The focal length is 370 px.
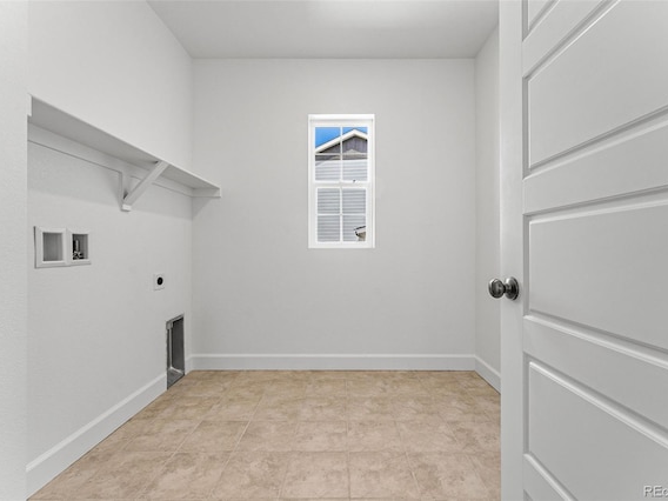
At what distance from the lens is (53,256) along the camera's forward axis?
73.1 inches

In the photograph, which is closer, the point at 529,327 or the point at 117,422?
the point at 529,327

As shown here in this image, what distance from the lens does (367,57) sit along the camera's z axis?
3.33 metres

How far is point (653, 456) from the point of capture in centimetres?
53

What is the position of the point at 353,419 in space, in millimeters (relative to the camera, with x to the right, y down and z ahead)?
(126, 1081, 2361)

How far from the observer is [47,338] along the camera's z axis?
178 centimetres

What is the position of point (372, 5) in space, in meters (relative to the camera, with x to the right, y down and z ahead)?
(0.28, -1.78, 2.67)

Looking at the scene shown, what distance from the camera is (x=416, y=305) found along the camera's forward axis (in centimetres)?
337

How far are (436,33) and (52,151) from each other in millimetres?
2799

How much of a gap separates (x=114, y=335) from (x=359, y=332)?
193 centimetres

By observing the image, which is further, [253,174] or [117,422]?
[253,174]

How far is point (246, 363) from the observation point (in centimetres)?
338

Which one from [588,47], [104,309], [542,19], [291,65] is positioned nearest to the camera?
[588,47]

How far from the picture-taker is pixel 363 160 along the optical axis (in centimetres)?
352

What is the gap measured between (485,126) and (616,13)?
2.71 m

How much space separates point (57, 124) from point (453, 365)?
3.27 metres

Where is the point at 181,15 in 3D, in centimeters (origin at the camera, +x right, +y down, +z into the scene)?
(-115, -177, 281)

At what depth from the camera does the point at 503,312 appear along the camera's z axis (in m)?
1.03

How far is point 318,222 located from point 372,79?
1.40 metres

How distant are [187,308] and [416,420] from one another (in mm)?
2159

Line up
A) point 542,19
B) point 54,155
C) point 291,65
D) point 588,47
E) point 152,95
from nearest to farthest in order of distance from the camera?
point 588,47 → point 542,19 → point 54,155 → point 152,95 → point 291,65

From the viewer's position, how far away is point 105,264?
2204 mm

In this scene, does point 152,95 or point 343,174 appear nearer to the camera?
point 152,95
